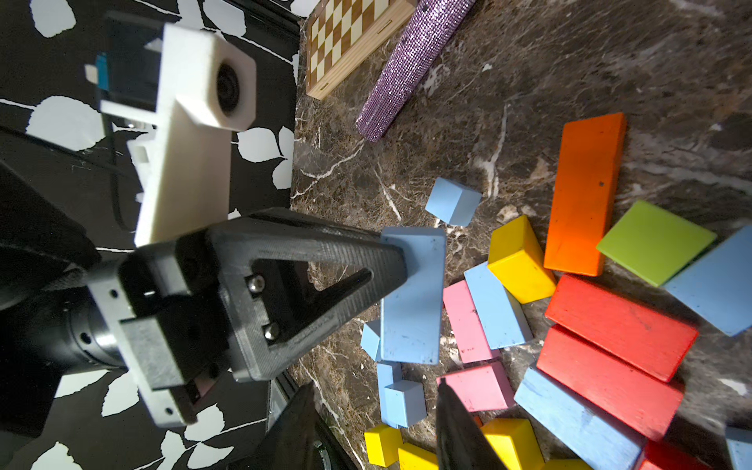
How wide does the hand have to open to take the blue cube near 452,201?
[A] 8.3 cm [B] 17.1 cm [C] 4.1 cm
Answer: [C] 4.1 cm
